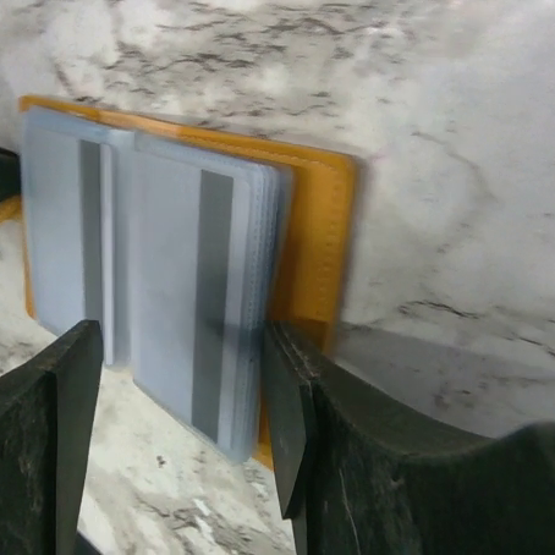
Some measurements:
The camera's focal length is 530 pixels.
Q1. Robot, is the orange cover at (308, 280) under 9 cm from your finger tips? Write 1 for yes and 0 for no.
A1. 1

